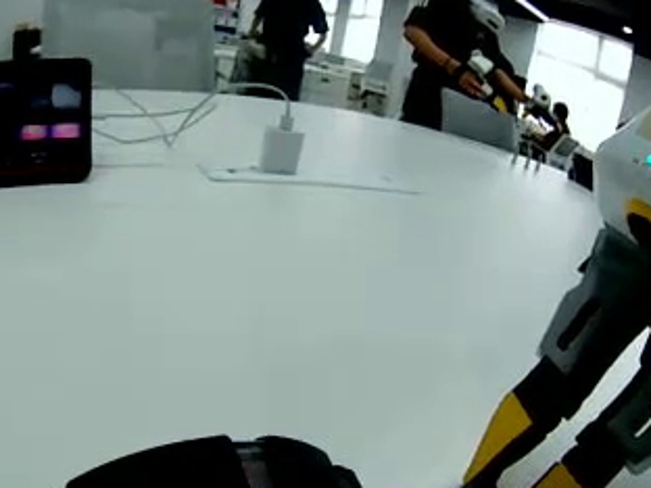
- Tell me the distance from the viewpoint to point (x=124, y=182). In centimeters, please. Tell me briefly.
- From the viewpoint of this photo, point (x=124, y=182) is 42.0 cm away.
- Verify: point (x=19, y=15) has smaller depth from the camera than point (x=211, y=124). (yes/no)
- no
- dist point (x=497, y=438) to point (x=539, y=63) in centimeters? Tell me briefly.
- distance from point (x=497, y=438) to point (x=539, y=63) is roughly 664.2 cm
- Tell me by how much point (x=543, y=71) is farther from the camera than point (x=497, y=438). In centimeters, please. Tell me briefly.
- Taking point (x=497, y=438) as the reference, point (x=543, y=71) is farther away by 519.6 cm.
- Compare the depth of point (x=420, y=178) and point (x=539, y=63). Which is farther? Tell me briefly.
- Comparing point (x=420, y=178) with point (x=539, y=63), the object at greater depth is point (x=539, y=63).
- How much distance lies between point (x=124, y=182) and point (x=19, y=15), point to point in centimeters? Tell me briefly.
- The real-world distance between point (x=124, y=182) and point (x=19, y=15) is approximately 475.4 cm.
